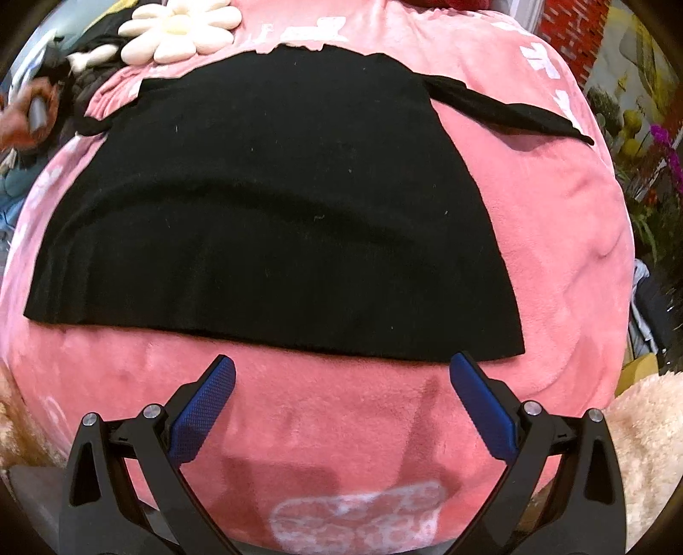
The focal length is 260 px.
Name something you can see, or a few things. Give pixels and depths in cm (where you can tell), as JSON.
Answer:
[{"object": "cream flower-shaped cushion", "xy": [179, 30]}, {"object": "thin black strap", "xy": [507, 113], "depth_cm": 27.6}, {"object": "small black garment", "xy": [273, 213], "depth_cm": 15.1}]

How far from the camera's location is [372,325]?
136 millimetres

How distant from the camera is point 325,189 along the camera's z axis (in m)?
0.160

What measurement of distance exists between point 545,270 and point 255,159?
254mm

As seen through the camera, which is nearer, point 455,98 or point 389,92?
point 389,92

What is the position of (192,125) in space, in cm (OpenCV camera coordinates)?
(-14.0, -14.5, 19.0)

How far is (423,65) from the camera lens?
0.448 meters

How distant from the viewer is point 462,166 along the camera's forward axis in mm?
190

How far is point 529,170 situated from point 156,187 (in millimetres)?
418

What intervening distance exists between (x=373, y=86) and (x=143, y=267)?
11.38 inches

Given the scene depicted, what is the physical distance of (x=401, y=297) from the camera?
0.142 m

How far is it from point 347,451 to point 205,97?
352 mm

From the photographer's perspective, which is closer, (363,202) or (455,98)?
(363,202)

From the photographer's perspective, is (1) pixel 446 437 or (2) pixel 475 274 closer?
(1) pixel 446 437

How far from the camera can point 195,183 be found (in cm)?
15.3

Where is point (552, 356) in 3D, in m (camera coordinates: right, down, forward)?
(0.163, 0.060, 0.147)

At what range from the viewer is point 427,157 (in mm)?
187

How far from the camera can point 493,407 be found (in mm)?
69
